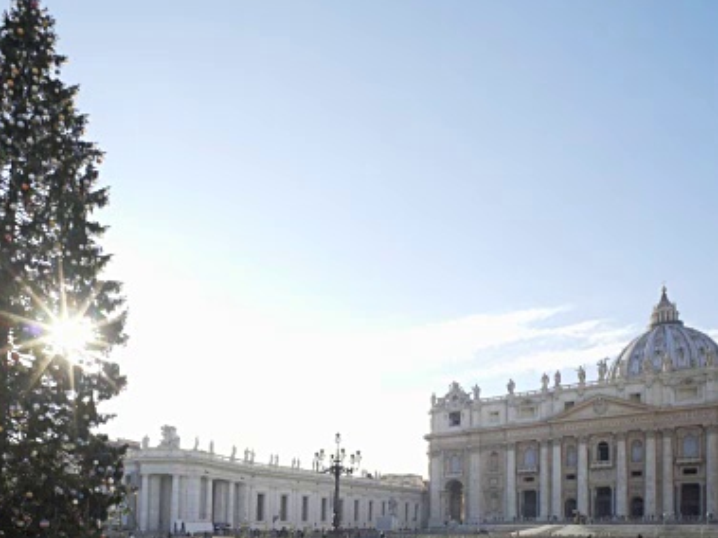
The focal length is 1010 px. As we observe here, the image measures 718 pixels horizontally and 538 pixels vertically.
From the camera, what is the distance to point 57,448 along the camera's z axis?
18.2m

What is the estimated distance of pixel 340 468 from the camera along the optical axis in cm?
5049

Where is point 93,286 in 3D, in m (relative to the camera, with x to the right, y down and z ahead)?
(-5.09, 0.35, 19.26)

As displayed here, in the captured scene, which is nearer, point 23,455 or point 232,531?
point 23,455

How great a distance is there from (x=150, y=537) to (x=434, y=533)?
23663 mm

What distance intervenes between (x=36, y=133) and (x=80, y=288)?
311 cm

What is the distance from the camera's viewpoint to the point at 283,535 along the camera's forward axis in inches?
2471

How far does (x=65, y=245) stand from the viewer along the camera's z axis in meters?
19.0

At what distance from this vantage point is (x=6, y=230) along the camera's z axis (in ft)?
60.7

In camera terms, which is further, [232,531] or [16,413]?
[232,531]

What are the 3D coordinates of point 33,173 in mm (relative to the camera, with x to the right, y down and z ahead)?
(-6198, -1819, 19021)

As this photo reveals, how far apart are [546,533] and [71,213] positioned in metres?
58.7

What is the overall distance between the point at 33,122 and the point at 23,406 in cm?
543

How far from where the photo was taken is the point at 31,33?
772 inches

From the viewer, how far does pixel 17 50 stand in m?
19.5

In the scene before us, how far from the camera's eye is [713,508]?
7742 centimetres

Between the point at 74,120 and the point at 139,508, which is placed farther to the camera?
the point at 139,508

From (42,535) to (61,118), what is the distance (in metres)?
7.82

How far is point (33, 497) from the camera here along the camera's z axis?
17496 millimetres

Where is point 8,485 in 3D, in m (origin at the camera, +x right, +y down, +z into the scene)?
(-6.10, 3.78, 17.46)

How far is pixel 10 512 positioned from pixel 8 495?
32cm
